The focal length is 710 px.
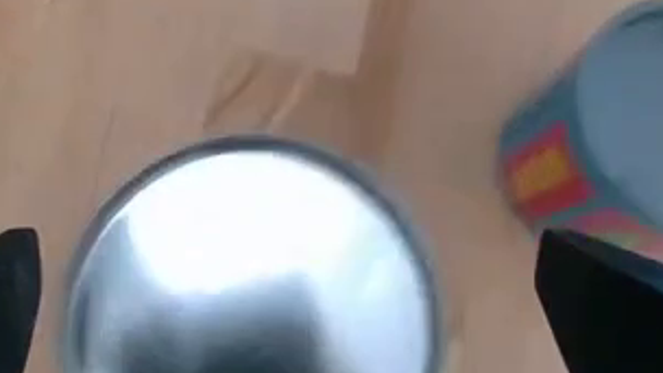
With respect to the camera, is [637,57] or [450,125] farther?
[450,125]

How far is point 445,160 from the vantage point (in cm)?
23.8

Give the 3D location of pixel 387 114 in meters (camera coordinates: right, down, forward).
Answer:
(0.018, -0.024, 0.238)

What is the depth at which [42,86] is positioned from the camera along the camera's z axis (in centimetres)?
22.2

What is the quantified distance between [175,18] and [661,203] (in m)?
0.155

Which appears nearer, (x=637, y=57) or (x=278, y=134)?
(x=637, y=57)

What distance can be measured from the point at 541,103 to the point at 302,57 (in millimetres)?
77

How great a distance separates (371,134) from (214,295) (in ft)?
0.403

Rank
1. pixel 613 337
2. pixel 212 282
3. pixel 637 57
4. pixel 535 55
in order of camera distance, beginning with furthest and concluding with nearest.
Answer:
pixel 535 55, pixel 637 57, pixel 212 282, pixel 613 337

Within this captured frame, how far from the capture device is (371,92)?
0.239 metres

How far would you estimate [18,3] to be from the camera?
227mm

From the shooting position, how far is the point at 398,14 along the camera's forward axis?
0.810 ft

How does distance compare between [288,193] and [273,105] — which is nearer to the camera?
[288,193]

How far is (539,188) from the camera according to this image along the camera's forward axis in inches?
8.53

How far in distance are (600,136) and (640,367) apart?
108mm

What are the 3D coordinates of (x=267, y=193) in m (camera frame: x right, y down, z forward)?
(-0.012, 0.001, 0.129)

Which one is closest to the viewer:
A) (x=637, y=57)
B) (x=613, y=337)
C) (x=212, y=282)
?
(x=613, y=337)

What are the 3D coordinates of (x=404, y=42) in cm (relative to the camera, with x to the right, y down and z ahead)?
(2.4, -5.0, 24.5)

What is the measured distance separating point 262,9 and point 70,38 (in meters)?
0.067

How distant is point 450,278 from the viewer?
230 mm

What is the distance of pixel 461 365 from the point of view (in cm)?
22.4

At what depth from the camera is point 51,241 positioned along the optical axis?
0.697 ft
